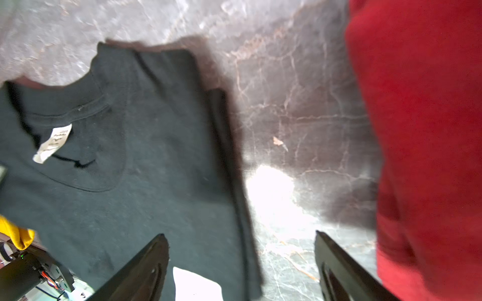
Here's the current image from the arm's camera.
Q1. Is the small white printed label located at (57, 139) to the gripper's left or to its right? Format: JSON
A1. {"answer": "left"}

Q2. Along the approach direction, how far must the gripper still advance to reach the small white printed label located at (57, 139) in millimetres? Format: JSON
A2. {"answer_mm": 86}

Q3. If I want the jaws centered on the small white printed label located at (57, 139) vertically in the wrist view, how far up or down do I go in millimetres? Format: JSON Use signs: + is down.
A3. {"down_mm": -21}

